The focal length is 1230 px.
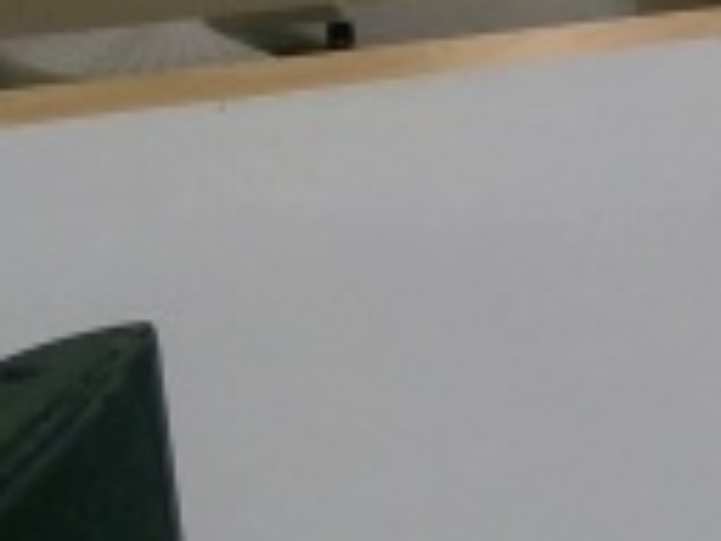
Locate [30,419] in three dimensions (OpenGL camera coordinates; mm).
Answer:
(-20, -9, -82)

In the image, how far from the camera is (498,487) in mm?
257

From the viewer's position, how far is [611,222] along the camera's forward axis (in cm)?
36.1

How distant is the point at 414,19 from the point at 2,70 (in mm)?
493

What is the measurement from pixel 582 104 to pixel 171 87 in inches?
7.15

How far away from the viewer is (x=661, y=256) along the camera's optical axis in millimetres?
340

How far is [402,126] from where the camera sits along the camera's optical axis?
1.420ft

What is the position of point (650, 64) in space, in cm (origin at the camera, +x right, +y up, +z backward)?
(11.6, 8.3, -47.9)

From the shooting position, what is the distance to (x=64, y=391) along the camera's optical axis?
85 millimetres

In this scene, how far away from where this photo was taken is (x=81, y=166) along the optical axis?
0.417 m

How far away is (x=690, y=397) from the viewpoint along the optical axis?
0.279m

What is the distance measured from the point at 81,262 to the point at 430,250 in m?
0.095

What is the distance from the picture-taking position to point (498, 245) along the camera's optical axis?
35.3cm

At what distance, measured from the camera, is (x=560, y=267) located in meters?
0.338

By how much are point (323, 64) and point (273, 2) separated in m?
1.031

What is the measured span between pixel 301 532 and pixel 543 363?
0.255ft

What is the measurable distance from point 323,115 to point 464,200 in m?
0.087

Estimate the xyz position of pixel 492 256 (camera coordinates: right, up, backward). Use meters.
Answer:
(0.038, 0.004, -0.347)
